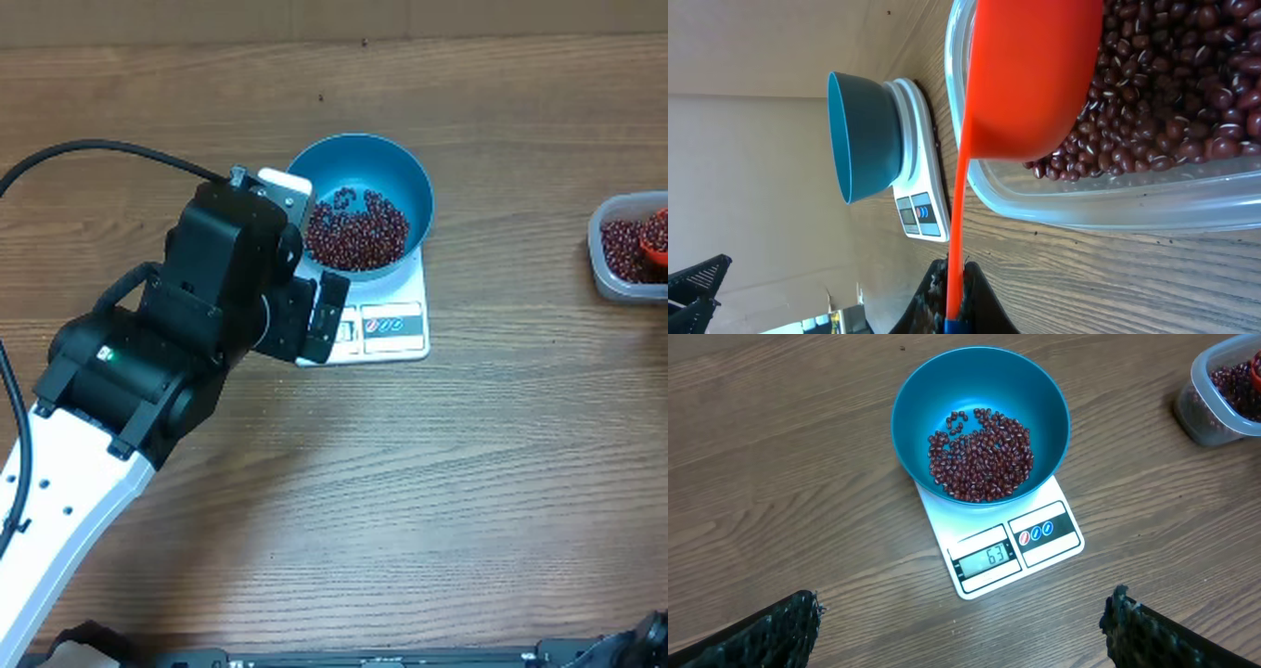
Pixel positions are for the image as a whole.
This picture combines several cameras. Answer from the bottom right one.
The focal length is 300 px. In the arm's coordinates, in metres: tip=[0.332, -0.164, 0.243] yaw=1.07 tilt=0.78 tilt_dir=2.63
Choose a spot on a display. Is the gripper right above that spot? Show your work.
Display: at (987, 559)
Where the gripper would land: (961, 604)
Gap right in the picture ≈ 0.027 m
Gap up in the picture ≈ 0.046 m
Picture right, in the arm's axes = (cos(yaw), sin(yaw)) = (cos(1.07), sin(1.07)) = (0.480, 0.877)
Picture up, in the arm's axes = (-sin(yaw), cos(yaw)) = (-0.877, 0.480)
Move = gap right × picture right + gap up × picture up = 0.027 × (0.480, 0.877) + 0.046 × (-0.877, 0.480) = (-0.027, 0.046) m
New position = tip + move = (0.332, -0.164) + (-0.027, 0.046) = (0.305, -0.118) m
Length of the move = √((-0.027)² + 0.046²) = 0.053 m
Lined up (within 0.02 m)? 0.053 ≥ 0.02, so no
